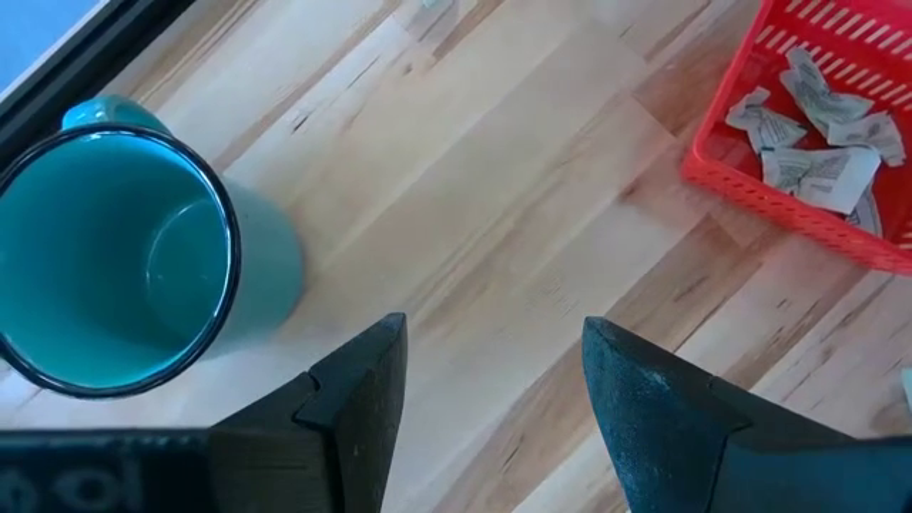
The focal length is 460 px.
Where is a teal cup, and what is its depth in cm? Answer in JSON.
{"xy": [153, 264], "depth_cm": 26.7}
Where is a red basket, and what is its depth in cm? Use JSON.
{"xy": [852, 33], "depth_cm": 24.1}
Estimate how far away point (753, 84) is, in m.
0.273
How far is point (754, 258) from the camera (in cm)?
27.0
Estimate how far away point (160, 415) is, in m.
0.276
